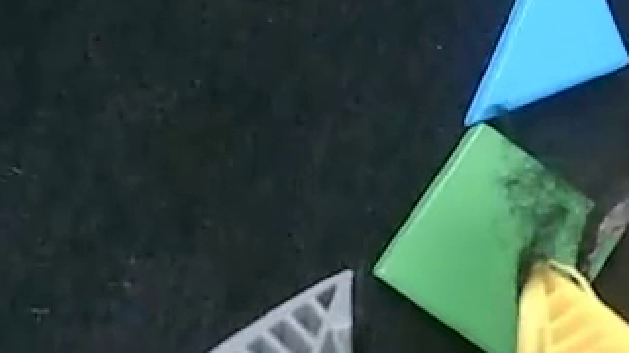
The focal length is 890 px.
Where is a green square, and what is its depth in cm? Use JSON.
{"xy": [492, 204], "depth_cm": 16.2}
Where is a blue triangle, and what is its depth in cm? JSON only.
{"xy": [561, 42], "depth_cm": 16.5}
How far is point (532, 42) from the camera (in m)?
0.165
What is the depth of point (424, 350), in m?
0.167
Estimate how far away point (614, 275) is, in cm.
17.2
